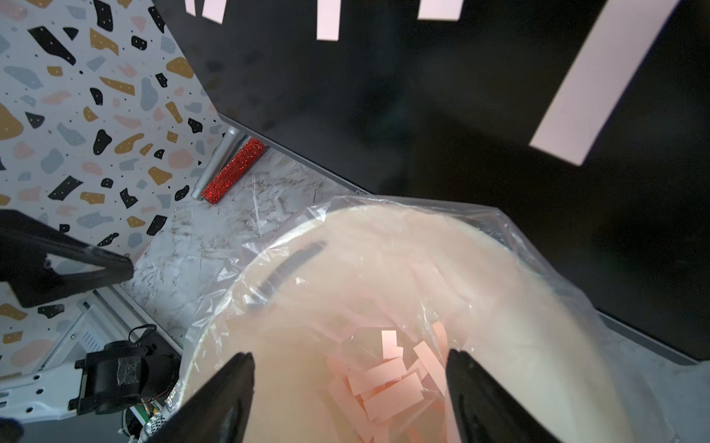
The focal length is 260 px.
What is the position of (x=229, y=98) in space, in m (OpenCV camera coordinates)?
(-0.182, -0.168, 0.366)

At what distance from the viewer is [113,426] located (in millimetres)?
473

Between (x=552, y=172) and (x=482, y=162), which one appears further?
(x=482, y=162)

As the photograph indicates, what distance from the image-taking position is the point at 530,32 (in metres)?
0.119

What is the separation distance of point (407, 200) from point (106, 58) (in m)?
0.674

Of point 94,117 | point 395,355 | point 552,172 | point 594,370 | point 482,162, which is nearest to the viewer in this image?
point 594,370

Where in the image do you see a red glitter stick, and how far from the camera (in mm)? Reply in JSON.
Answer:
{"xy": [233, 171], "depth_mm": 613}

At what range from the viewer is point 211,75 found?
13.77 inches

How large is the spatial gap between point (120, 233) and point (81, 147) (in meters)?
0.201

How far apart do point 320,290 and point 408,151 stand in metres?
0.150

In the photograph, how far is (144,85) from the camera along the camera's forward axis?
21.85 inches

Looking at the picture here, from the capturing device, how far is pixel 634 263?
168 mm

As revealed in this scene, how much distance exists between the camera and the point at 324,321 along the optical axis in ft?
0.914

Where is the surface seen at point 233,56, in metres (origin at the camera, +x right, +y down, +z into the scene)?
(-0.137, -0.174, 0.284)

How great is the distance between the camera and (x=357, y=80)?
20.2cm

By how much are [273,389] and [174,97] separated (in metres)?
0.677

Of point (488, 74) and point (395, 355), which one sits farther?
point (395, 355)

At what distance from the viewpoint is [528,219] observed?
0.195 metres
